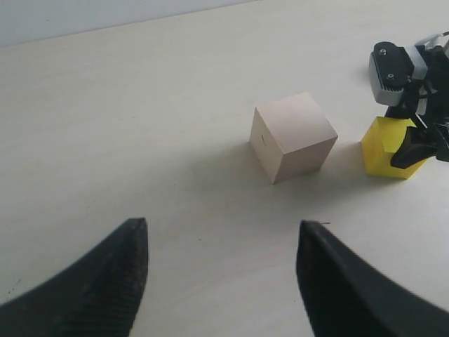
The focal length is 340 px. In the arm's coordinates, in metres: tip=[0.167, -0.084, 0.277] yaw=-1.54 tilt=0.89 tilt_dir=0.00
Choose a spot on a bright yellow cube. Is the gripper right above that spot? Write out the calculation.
Bright yellow cube: at (380, 149)
Where the gripper would land: (213, 322)
Offset right in the picture ~ 0.216 m
Offset up in the picture ~ 0.201 m
Picture right, in the arm's axes = (cos(yaw), sin(yaw)) = (cos(-1.54), sin(-1.54)) = (0.031, -1.000)
Picture up, in the arm's axes = (-sin(yaw), cos(yaw)) = (1.000, 0.031)
Move = offset right * picture right + offset up * picture up = 0.216 * (0.031, -1.000) + 0.201 * (1.000, 0.031) = (0.208, -0.210) m
Target = tip + move = (0.167, -0.084) + (0.208, -0.210) = (0.375, -0.294) m
Length of the move = sqrt(0.208**2 + (-0.210)**2) = 0.296 m
Lined up (within 0.02 m)? 0.296 >= 0.02, so no
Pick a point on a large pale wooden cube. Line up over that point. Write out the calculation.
Large pale wooden cube: at (292, 137)
Where the gripper would land: (213, 322)
Offset right in the picture ~ 0.095 m
Offset up in the picture ~ 0.199 m
Picture right, in the arm's axes = (cos(yaw), sin(yaw)) = (cos(-1.54), sin(-1.54)) = (0.031, -1.000)
Picture up, in the arm's axes = (-sin(yaw), cos(yaw)) = (1.000, 0.031)
Move = offset right * picture right + offset up * picture up = 0.095 * (0.031, -1.000) + 0.199 * (1.000, 0.031) = (0.202, -0.089) m
Target = tip + move = (0.167, -0.084) + (0.202, -0.089) = (0.369, -0.173) m
Length of the move = sqrt(0.202**2 + (-0.089)**2) = 0.221 m
Lined up to begin with (within 0.02 m)? 0.221 >= 0.02, so no
